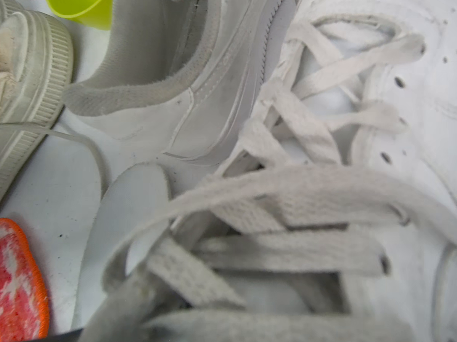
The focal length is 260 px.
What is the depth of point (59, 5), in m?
0.267
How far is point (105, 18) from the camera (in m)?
0.246
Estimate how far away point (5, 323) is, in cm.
25.8
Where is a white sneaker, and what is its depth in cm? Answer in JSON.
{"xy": [171, 88], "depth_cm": 12.9}
